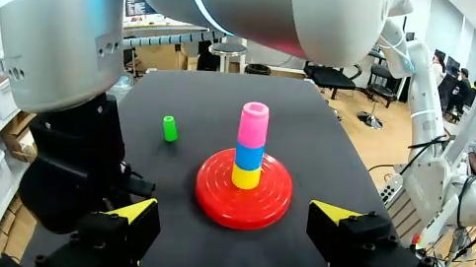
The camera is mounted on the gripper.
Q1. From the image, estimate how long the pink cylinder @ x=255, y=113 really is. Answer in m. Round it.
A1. 0.06 m

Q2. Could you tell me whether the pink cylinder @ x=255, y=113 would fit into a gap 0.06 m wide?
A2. yes

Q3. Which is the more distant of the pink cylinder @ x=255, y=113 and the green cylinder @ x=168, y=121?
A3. the green cylinder

